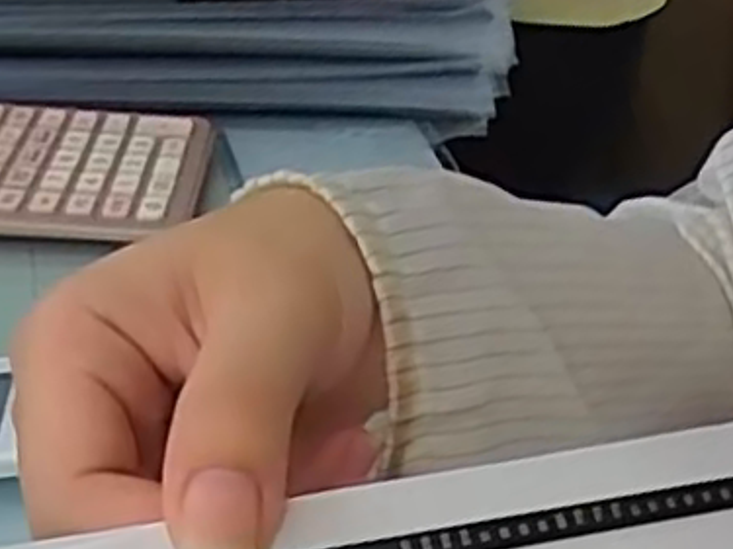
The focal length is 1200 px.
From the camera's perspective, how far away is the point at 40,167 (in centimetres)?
53.4

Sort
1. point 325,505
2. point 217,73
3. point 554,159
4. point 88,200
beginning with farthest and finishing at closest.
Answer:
point 554,159
point 217,73
point 88,200
point 325,505

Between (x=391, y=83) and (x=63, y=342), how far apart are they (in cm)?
40.9

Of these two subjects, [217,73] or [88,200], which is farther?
[217,73]

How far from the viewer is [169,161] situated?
0.55m

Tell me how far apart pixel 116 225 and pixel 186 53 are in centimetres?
13.6

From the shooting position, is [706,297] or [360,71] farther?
[360,71]

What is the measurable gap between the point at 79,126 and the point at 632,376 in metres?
0.33

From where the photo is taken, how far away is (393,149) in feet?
1.97

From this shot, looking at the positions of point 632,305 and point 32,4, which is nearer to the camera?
point 632,305

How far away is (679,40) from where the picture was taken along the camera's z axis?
1384 mm

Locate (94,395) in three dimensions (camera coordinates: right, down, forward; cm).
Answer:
(-5.0, 2.2, 22.2)

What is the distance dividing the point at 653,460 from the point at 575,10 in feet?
2.97

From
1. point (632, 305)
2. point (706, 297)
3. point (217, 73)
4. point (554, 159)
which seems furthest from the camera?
point (554, 159)

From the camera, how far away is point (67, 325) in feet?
0.75

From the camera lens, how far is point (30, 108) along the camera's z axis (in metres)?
0.58

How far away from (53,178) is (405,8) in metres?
0.21

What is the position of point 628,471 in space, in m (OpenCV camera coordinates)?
(0.048, 0.036, 0.216)

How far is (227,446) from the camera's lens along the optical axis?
20.0cm

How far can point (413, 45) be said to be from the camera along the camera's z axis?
0.62 meters

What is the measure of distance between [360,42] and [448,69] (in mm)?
47

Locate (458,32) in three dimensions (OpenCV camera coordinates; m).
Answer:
(0.048, -0.126, 0.623)

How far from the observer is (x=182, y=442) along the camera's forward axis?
203 mm
